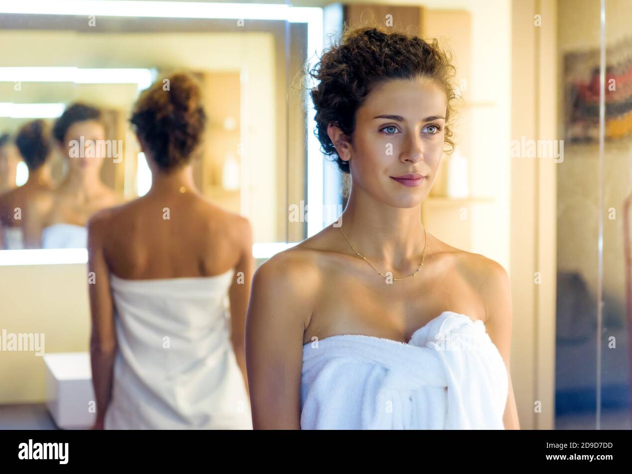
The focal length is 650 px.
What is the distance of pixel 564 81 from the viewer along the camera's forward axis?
142 centimetres

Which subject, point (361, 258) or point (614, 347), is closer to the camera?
point (361, 258)

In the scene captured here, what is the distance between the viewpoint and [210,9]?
4.39 ft

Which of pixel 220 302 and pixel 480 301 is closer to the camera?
pixel 480 301

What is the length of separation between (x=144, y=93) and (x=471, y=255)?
0.72m

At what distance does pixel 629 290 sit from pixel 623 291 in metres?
0.01

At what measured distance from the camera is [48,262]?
1291 millimetres

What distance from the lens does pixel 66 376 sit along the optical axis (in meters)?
1.31

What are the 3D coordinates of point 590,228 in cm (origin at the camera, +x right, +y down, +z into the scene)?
(61, -2, 143)

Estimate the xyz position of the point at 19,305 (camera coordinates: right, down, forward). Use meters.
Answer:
(-0.59, 0.14, 1.29)

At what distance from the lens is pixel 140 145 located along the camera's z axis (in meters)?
1.31

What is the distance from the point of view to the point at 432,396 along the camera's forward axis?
0.89 meters

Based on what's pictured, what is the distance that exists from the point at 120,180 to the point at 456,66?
0.72m

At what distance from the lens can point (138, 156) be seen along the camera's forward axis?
1303 millimetres

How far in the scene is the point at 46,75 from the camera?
4.25 ft

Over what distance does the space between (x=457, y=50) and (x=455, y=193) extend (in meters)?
0.30

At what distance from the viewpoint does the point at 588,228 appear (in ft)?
4.70

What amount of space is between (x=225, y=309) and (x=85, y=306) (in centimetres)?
28

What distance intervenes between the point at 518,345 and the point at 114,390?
864mm

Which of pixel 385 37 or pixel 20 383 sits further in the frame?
pixel 20 383

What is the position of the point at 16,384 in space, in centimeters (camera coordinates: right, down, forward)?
(-61, 30, 131)
